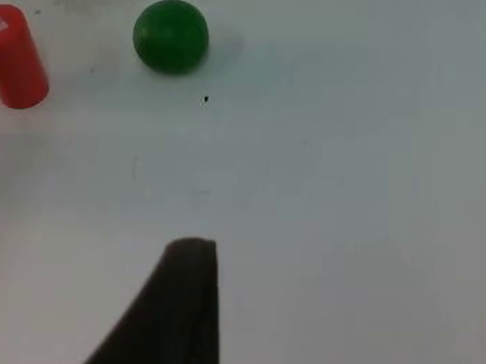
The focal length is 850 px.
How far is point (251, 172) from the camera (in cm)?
46.1
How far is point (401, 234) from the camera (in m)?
0.435
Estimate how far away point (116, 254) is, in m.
0.431
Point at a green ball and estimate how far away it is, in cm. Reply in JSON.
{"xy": [168, 30], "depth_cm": 48.3}
